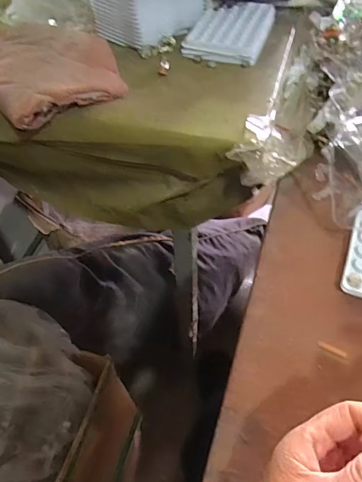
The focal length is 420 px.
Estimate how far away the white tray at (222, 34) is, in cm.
55.0
